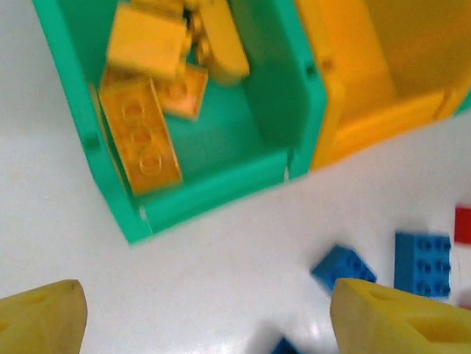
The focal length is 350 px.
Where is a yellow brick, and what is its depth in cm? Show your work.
Location: (150, 44)
Endpoints: (111, 33), (187, 52)
Span in pixels = √((187 - 111)² + (52 - 33)²) = 78 px
True span ≈ 4.3 cm
Distance from the camera = focal length · true span / span in pixels = 350 · 4.3 / 78 = 19.3 cm
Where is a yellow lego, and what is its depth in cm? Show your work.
Location: (220, 51)
Endpoints: (196, 38), (234, 25)
Span in pixels = √((234 - 196)² + (38 - 25)²) = 40 px
True span ≈ 2.5 cm
Distance from the camera = focal length · true span / span in pixels = 350 · 2.5 / 40 = 21.9 cm
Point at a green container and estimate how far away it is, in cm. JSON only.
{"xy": [251, 140], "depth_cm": 24.3}
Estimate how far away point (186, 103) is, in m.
0.226
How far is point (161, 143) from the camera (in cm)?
20.7
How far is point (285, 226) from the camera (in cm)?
25.1
